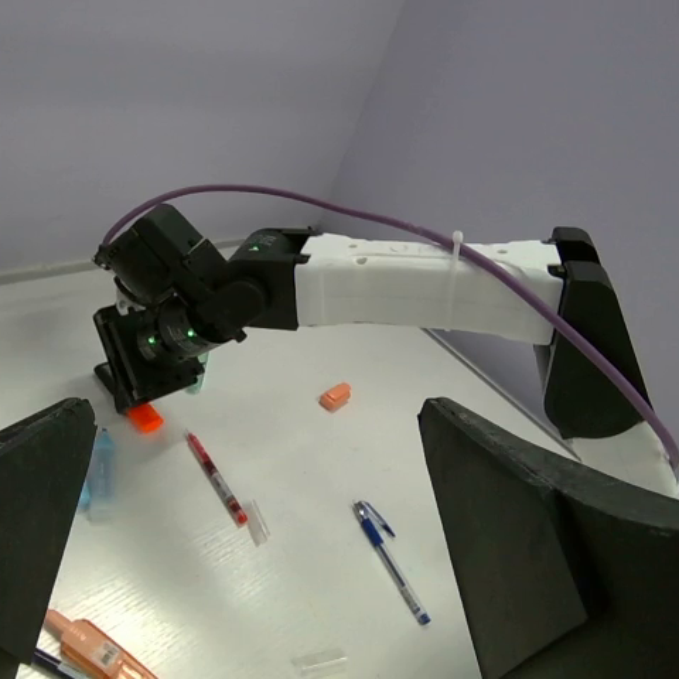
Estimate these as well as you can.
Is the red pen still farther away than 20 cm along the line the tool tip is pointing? No.
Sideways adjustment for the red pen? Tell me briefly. 3.3 cm to the left, more or less.
